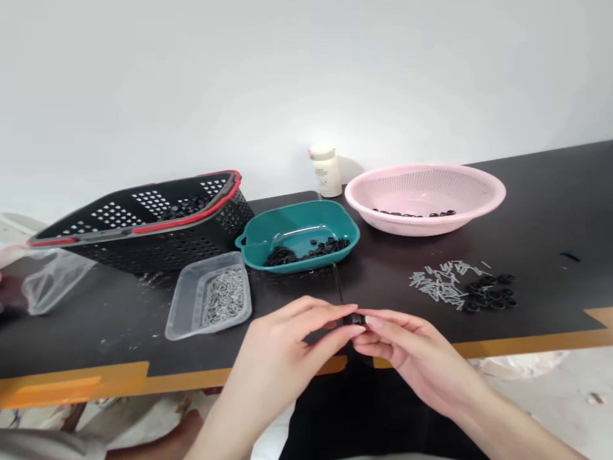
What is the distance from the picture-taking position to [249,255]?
36.3 cm

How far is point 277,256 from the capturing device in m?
0.419

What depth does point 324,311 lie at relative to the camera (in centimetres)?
18.0

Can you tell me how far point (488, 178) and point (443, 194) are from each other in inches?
3.17

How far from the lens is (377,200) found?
496mm

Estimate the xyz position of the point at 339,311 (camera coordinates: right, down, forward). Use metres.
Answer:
(0.031, 0.099, 0.186)

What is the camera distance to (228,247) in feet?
1.415

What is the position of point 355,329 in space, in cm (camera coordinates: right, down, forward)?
(4.5, 12.0, 18.3)

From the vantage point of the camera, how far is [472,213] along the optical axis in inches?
11.95

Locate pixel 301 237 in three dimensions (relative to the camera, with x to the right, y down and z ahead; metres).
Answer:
(-0.010, 0.024, 0.475)

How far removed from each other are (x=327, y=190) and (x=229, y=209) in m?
0.294

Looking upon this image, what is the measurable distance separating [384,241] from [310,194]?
350 mm

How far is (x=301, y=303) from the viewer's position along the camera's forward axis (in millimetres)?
185

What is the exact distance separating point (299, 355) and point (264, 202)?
2.265ft

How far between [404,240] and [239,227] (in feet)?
1.212

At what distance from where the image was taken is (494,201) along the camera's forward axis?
31.5 centimetres

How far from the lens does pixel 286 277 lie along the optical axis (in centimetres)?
40.3
